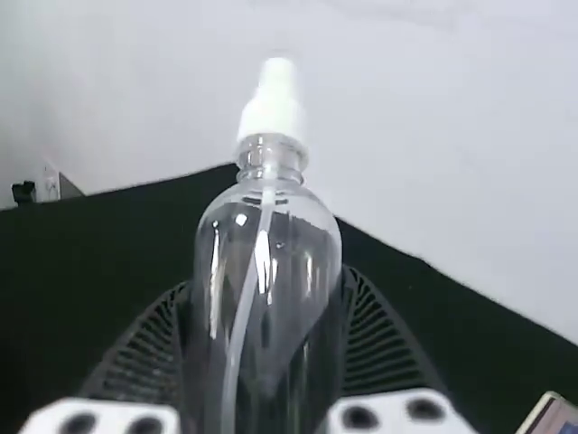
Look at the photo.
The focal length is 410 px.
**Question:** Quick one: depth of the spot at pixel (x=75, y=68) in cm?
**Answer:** 91.2

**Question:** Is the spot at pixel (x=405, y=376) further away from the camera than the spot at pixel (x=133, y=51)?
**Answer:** no

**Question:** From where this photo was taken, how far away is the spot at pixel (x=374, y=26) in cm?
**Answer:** 40.9

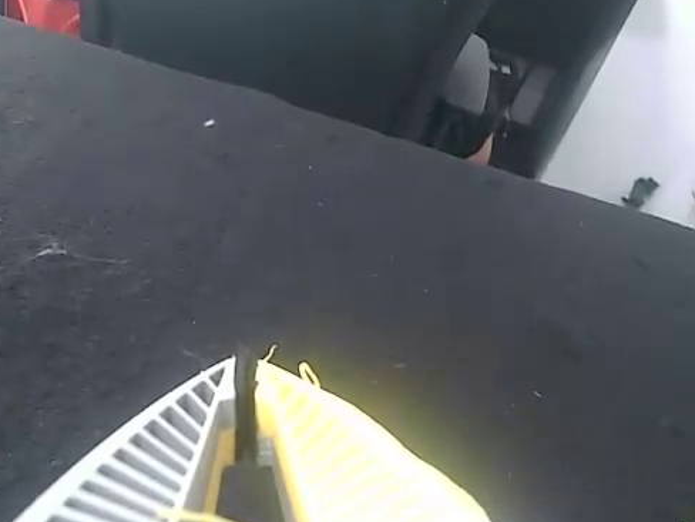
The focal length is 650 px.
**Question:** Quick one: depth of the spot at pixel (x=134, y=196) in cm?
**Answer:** 37.5

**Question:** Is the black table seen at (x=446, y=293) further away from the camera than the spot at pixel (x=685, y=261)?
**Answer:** no

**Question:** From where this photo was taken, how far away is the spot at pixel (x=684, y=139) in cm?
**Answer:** 165.9

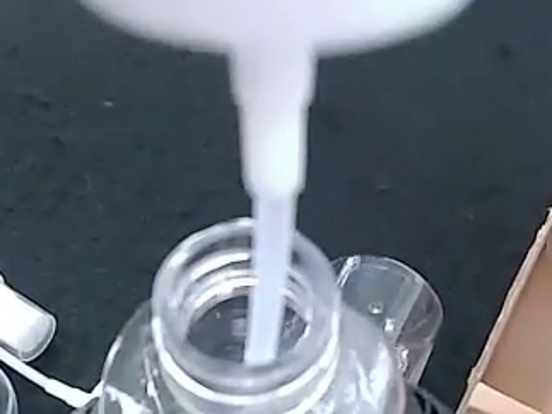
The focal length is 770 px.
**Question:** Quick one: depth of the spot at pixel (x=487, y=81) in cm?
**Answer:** 35.0

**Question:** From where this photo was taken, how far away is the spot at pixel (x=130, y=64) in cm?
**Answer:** 34.5

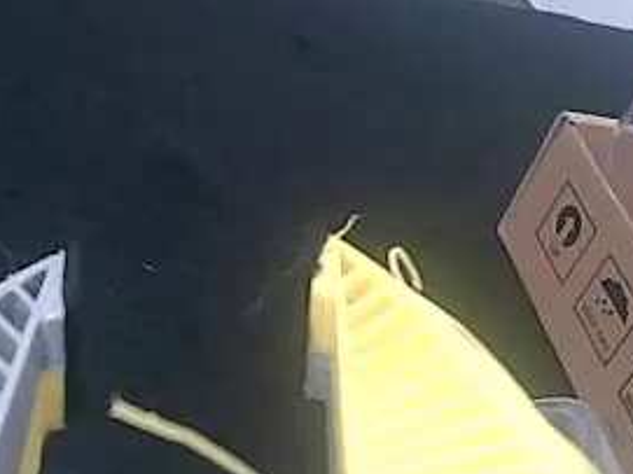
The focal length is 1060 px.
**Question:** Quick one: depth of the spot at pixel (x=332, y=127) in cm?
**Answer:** 44.3

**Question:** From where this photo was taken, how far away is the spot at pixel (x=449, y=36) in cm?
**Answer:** 53.6

